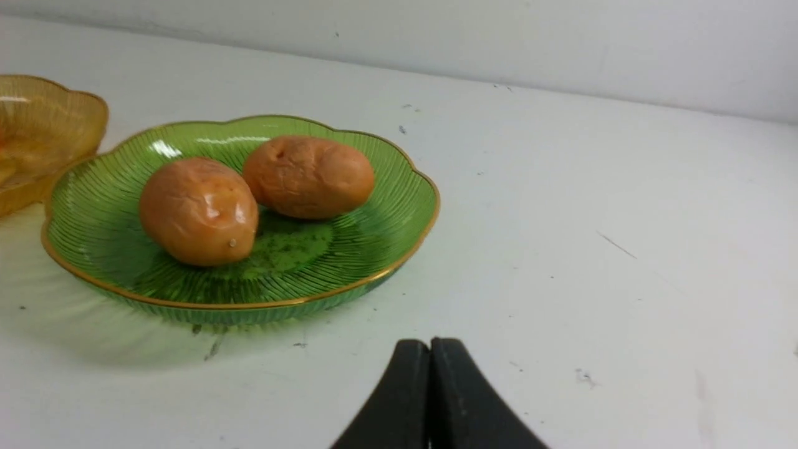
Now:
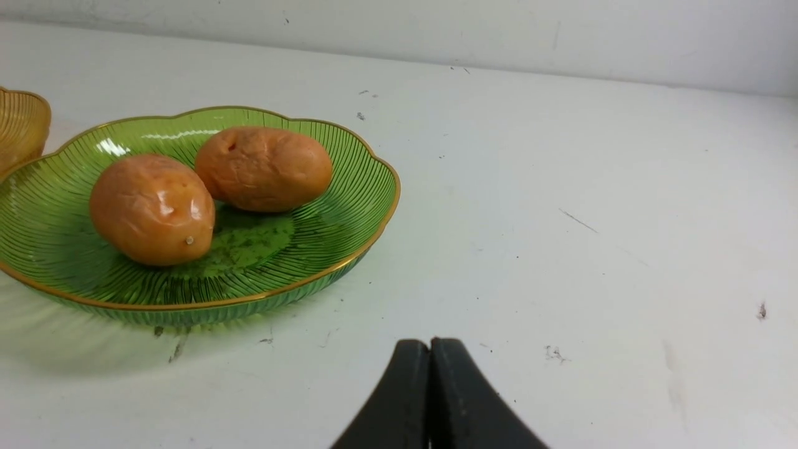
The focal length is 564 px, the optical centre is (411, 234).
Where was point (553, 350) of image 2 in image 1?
[584, 374]
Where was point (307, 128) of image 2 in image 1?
[351, 139]
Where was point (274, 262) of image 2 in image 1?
[312, 268]
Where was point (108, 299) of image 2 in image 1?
[151, 295]
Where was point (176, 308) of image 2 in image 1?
[215, 308]
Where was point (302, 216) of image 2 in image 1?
[340, 224]
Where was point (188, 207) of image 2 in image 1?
[233, 210]
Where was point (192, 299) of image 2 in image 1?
[231, 300]
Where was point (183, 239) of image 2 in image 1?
[227, 242]
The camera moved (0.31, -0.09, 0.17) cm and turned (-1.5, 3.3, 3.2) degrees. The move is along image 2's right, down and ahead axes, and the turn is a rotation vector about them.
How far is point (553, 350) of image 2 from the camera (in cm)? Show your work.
Match in image 1: (584, 374)
Lens distortion: small
Without the rotation = (584, 374) rotated by (1.5, -3.3, -3.2) degrees = (555, 348)
Shift in x = 555 - 553 = 2 px, too small to triangulate
Depth by eye ≈ 32.9 cm
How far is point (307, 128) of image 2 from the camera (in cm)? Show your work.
Match in image 1: (351, 139)
Lens distortion: small
Without the rotation = (351, 139) rotated by (1.5, -3.3, -3.2) degrees = (312, 127)
Shift in x = 312 - 307 = 5 px, too small to triangulate
Depth by eye ≈ 46.2 cm
